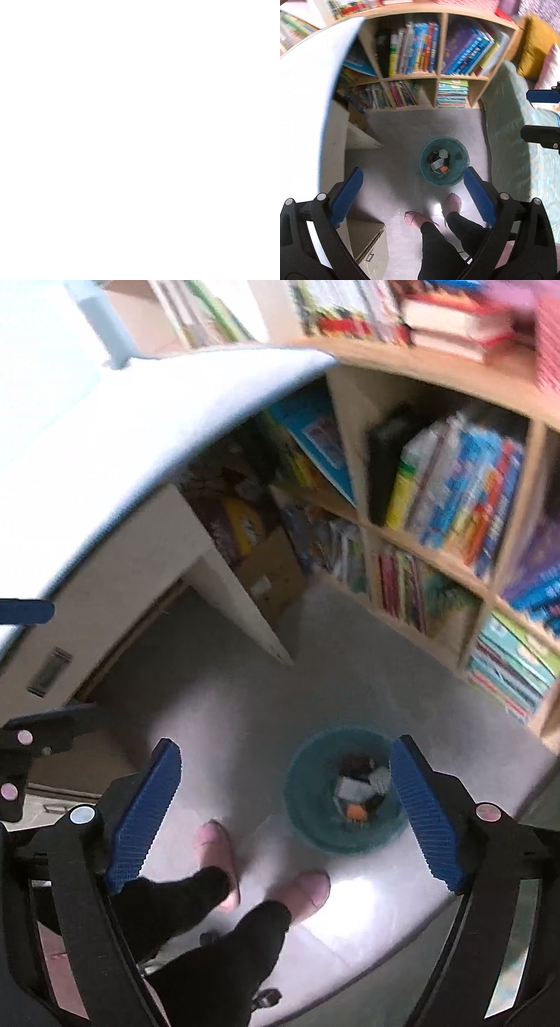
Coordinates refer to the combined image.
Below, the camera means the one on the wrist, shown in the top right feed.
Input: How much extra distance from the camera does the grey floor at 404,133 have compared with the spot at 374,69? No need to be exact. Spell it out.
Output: forty-two centimetres
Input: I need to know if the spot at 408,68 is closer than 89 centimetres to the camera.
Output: yes
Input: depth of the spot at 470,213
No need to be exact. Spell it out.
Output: seventy-nine centimetres
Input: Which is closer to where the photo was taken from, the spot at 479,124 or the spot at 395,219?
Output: the spot at 395,219
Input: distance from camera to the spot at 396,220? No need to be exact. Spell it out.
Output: seventy-nine centimetres
